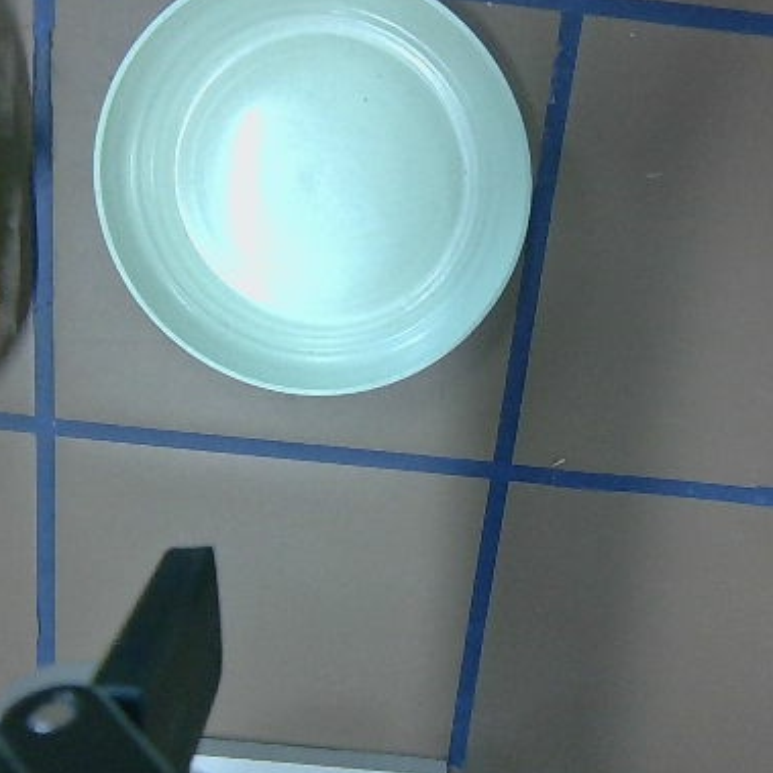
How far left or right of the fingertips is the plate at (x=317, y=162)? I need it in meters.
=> left 0.073 meters
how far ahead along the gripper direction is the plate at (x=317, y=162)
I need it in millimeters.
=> approx. 303 millimeters
